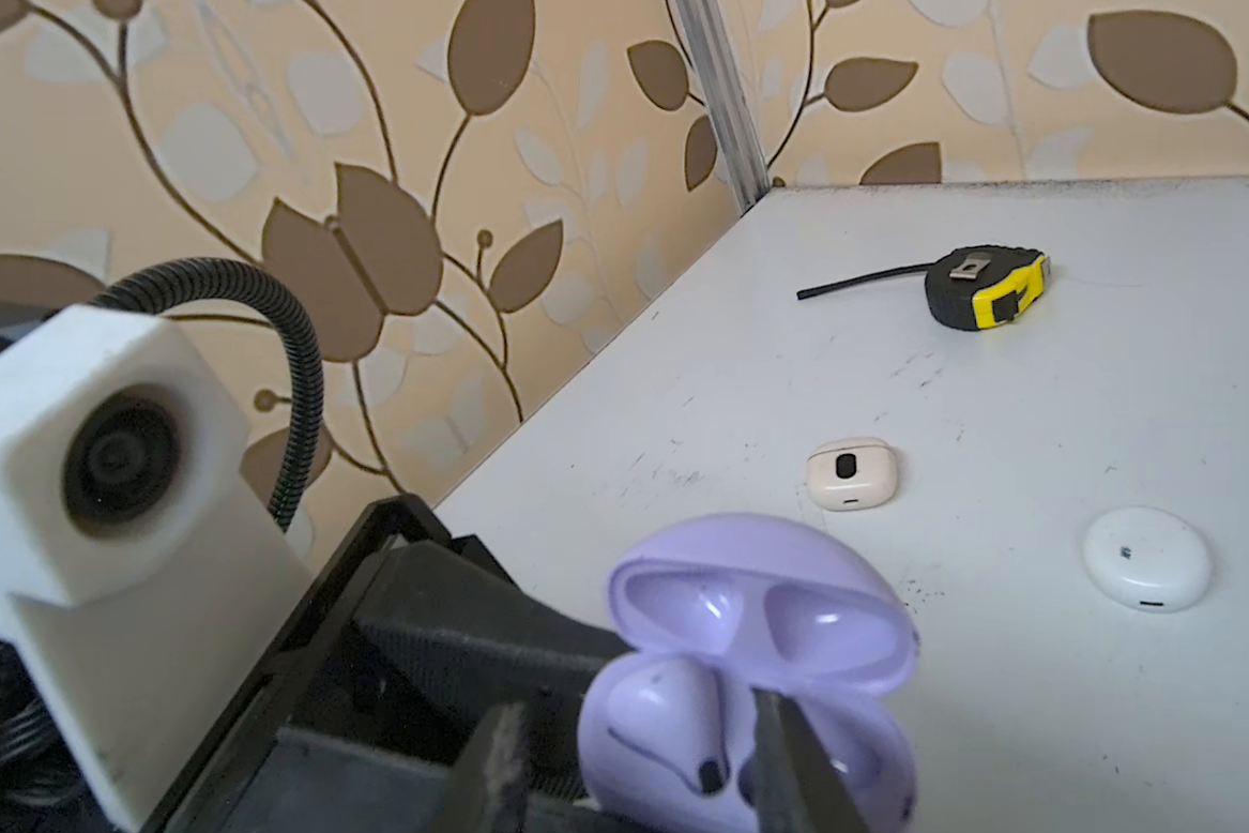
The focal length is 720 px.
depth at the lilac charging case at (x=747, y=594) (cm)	10.8
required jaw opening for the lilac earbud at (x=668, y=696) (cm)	1.6
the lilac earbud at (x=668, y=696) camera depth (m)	0.103
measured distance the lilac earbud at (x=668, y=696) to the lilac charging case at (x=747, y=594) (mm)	18
